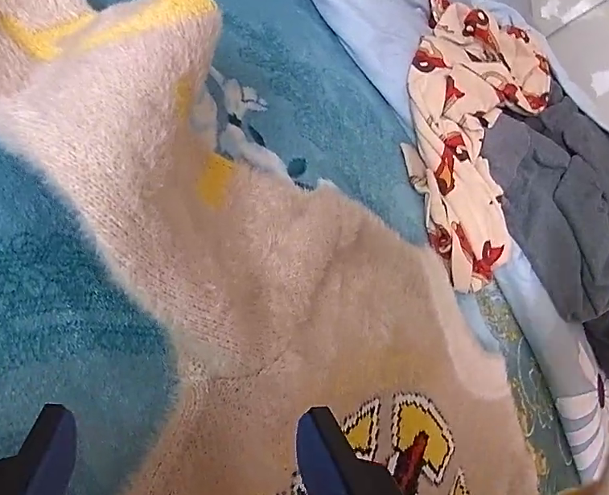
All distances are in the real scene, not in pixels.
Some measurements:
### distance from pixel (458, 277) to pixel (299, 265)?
20.4 centimetres

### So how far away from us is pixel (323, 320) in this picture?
25.8 centimetres

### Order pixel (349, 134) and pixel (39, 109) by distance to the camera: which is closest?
pixel (39, 109)

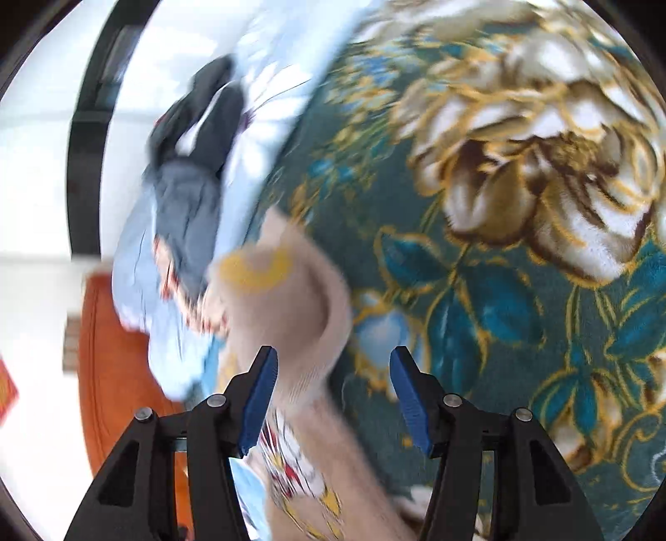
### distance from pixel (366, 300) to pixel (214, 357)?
45.3 centimetres

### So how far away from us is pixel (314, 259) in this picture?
20.2 centimetres

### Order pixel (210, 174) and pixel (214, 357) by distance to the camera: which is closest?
pixel (210, 174)

